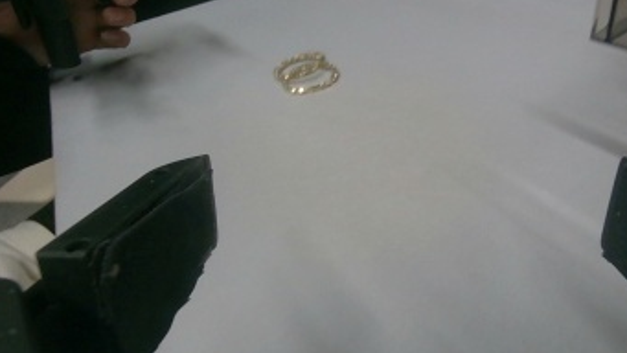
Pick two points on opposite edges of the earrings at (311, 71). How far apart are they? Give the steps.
Physical span ~ 4.4 cm
Endpoints: (280, 84), (329, 64)
Span in pixels = sqrt((329 - 280)**2 + (84 - 64)**2) = 53 px
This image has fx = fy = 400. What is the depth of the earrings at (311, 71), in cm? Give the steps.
Depth = focal length * physical span / span in pixels = 400 * 4.4 / 53 = 33.2 cm
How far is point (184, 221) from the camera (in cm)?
7.4
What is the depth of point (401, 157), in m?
0.225
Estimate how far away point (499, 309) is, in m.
0.148
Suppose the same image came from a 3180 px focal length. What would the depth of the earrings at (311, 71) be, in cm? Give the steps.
Depth = focal length * physical span / span in pixels = 3180 * 4.4 / 53 = 264.0 cm
